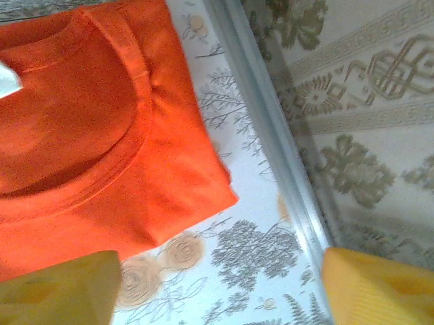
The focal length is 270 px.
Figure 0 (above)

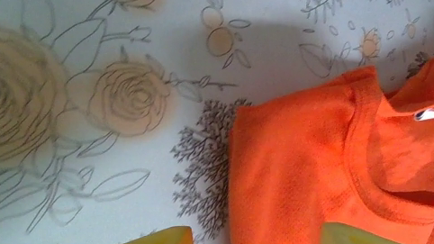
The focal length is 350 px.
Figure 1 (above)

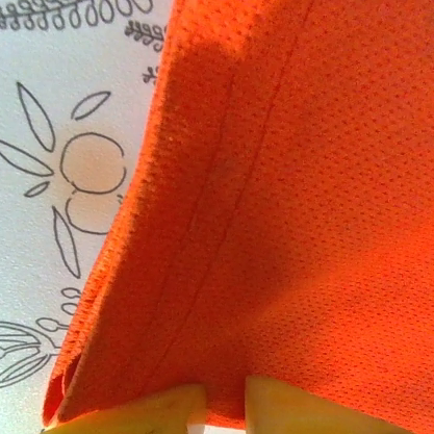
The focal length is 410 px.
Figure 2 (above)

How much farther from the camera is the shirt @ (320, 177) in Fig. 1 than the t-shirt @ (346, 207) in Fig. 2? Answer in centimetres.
7.8 cm
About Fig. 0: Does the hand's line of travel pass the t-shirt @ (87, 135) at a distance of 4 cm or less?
No
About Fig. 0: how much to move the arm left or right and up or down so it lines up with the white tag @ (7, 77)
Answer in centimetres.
Left: 10.1 cm, up: 5.5 cm
